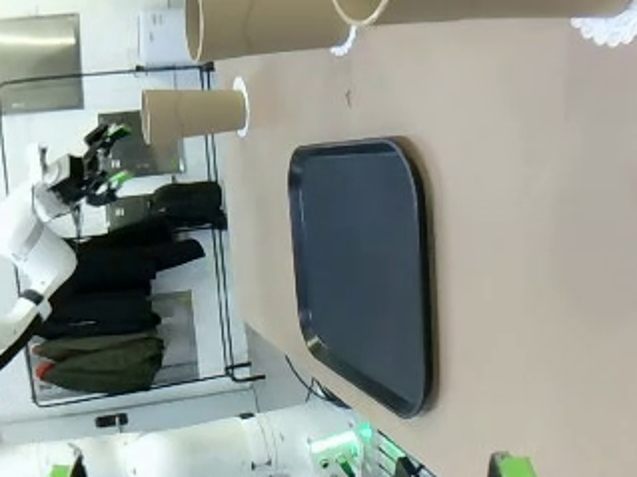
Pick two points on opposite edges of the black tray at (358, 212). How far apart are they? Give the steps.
True span ~ 26.4 cm
Opposite edges: (352, 143), (372, 396)
Span in the image = sqrt((372 - 352)**2 + (396 - 143)**2) = 254 px
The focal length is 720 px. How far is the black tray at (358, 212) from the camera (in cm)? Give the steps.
Distance = focal length * true span / span in the image = 720 * 26.4 / 254 = 74.8 cm
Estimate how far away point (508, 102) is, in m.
0.478
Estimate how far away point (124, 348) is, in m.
4.259
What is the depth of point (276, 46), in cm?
69.6
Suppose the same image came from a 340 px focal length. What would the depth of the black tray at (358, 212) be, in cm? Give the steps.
Distance = focal length * true span / span in the image = 340 * 26.4 / 254 = 35.3 cm
